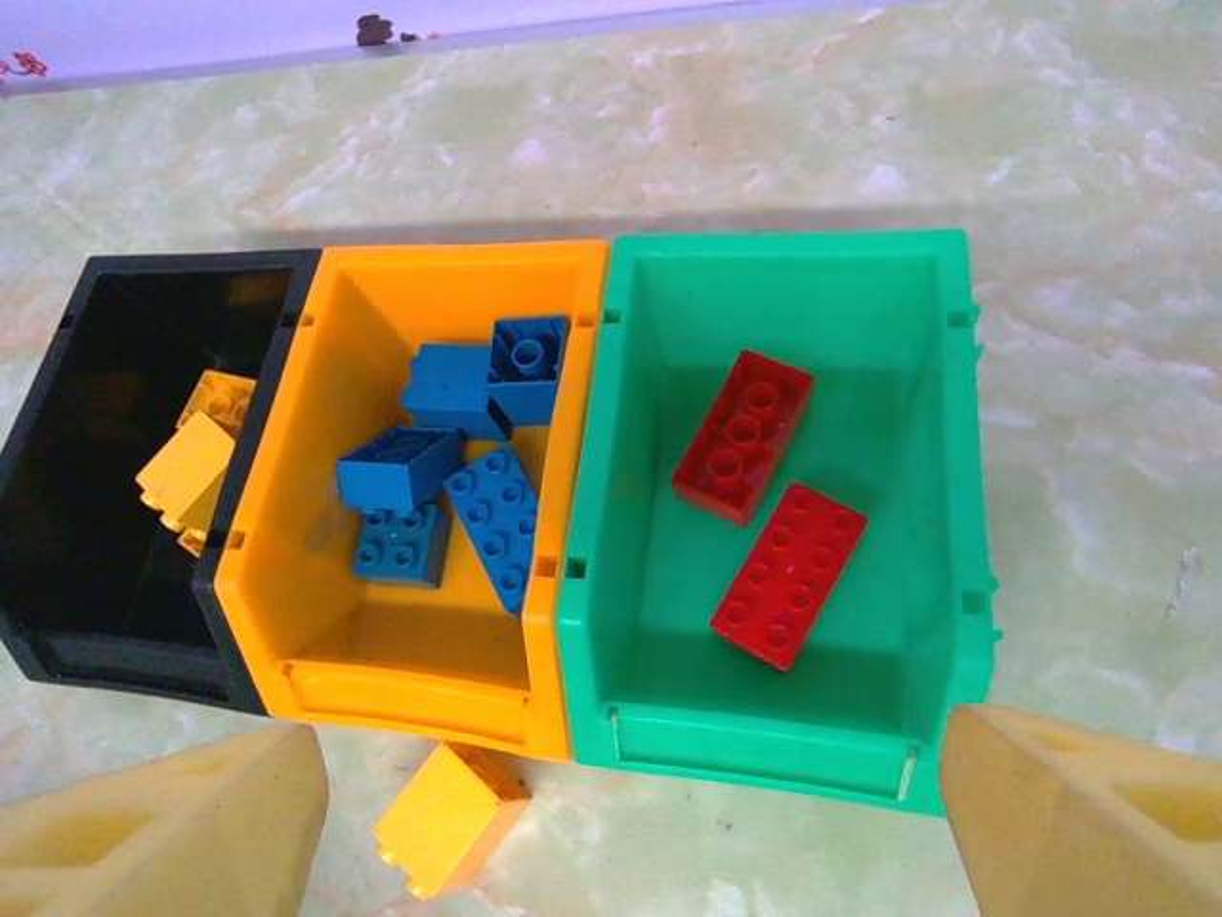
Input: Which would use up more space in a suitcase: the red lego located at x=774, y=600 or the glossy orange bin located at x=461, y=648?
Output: The glossy orange bin
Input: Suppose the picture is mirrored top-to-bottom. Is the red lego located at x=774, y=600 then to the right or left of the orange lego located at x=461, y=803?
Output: Right
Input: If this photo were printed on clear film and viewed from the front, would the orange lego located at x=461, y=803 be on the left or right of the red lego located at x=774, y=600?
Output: Left
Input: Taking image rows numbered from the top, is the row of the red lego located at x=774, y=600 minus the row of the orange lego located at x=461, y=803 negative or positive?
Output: Negative
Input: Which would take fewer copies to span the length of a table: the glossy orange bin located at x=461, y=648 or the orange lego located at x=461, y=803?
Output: The glossy orange bin
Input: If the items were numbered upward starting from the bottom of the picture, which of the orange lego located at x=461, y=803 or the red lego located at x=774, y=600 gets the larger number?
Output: The red lego
